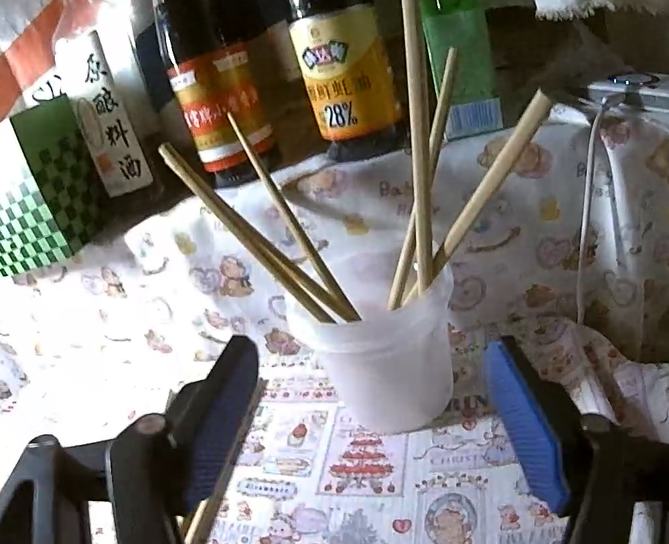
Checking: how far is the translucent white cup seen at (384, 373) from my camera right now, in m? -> Around 0.214 m
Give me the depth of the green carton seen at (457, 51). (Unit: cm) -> Around 21.4 cm
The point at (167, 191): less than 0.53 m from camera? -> Yep
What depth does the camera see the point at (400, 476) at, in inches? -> Around 8.7 in
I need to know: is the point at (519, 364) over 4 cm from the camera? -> Yep
